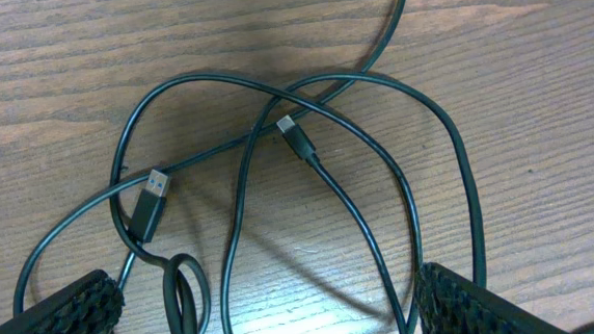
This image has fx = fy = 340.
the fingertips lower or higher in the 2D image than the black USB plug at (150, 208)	lower
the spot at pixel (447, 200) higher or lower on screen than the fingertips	higher
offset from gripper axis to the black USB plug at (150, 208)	0.061 m left and 0.027 m down
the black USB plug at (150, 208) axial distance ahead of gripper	0.083 m
